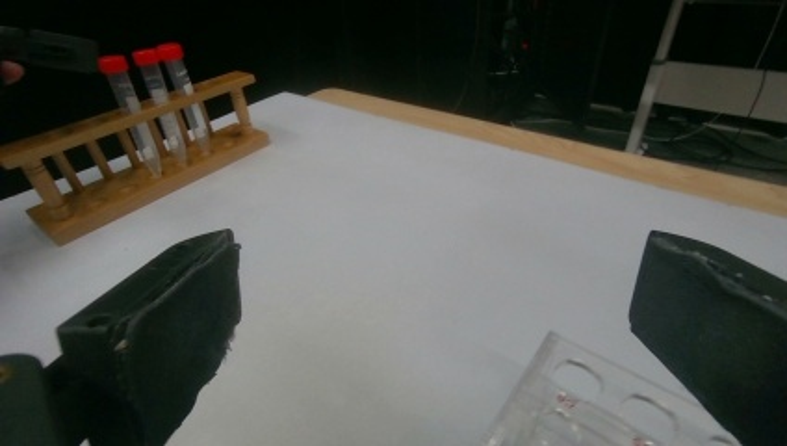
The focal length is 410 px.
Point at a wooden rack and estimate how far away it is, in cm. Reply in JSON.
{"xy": [73, 212], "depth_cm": 37.1}
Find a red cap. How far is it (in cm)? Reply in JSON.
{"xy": [114, 64], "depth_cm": 35.2}
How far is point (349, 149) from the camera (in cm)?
47.6
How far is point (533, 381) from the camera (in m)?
0.149
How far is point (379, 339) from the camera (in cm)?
25.6
